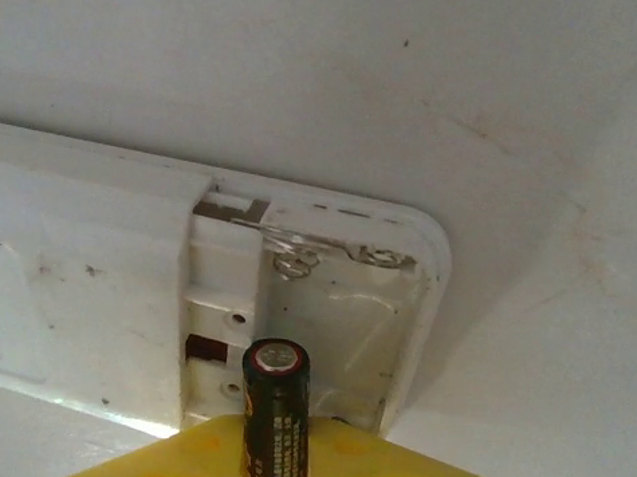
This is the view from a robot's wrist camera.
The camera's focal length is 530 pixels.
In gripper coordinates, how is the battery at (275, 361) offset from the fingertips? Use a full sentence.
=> The arm brings its fingertips to the battery at (275, 361) by translating the gripper 1 millimetre left, 24 millimetres up and 7 millimetres back.
